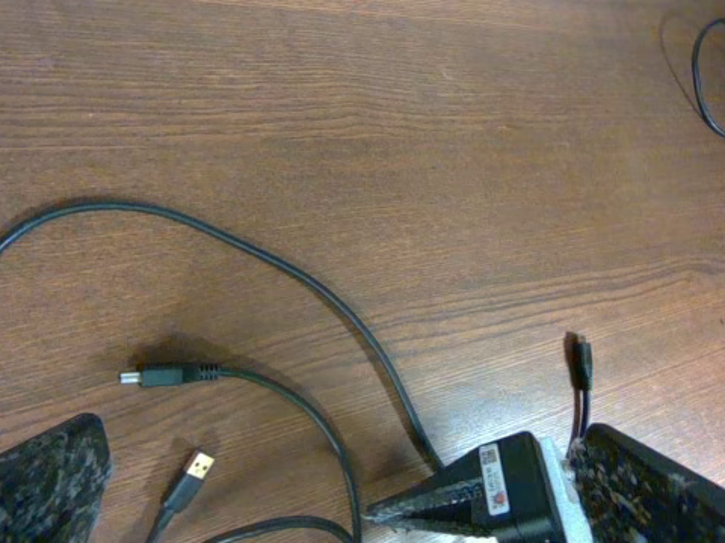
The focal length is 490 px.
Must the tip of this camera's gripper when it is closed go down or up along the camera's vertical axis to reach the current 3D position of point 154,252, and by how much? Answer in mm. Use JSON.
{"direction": "up", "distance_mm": 45}

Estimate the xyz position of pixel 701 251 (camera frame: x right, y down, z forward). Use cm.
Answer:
(35.7, -2.1, 51.8)

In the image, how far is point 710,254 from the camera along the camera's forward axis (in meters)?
0.524

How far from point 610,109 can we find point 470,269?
0.270m

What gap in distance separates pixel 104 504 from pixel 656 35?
0.705m

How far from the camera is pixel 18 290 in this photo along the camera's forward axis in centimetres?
25.1

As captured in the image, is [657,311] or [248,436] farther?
[657,311]

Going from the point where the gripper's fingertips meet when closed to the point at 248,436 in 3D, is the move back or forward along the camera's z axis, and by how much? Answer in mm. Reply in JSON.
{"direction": "forward", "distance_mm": 188}

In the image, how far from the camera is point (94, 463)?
0.088 m

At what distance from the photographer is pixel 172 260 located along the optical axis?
0.944 feet

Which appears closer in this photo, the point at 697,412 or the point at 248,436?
the point at 248,436

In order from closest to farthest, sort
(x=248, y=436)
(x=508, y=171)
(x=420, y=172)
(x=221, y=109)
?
(x=248, y=436), (x=221, y=109), (x=420, y=172), (x=508, y=171)

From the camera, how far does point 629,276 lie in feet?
1.502

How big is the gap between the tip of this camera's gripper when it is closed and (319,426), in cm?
21.5

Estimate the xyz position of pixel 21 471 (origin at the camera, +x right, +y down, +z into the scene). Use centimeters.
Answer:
(-4.9, 2.9, 6.8)

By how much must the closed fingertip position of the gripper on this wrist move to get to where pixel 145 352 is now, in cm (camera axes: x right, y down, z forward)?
(-11.8, 1.1, 17.5)

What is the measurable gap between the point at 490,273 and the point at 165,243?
24.0 cm

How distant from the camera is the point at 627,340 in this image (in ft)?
1.436

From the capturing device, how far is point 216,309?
11.50 inches

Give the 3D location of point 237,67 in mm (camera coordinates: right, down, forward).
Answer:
(-86, -141, 335)

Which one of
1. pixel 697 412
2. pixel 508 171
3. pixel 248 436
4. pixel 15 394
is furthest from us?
pixel 697 412

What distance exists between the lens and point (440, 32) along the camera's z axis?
1.400 feet

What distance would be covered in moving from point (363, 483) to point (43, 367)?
194 mm

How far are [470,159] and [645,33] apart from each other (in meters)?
0.343

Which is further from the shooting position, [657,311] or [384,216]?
[657,311]

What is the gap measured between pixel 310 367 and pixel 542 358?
195 millimetres

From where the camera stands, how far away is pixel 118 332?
0.875 ft
